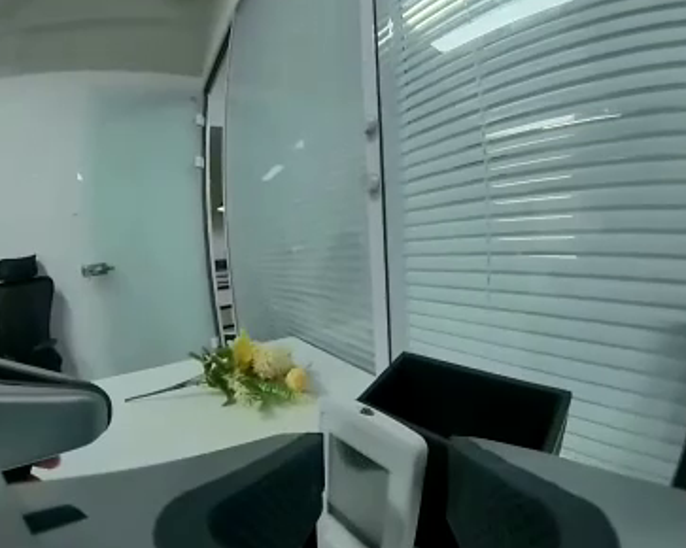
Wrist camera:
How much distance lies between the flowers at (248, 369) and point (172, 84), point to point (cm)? 249.7 centimeters
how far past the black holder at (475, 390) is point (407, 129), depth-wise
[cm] 23.6 centimeters
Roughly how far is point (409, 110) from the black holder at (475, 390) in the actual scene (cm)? 40.0 centimeters
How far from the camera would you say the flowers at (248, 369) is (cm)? 41.9 centimeters
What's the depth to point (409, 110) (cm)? 39.9 centimeters
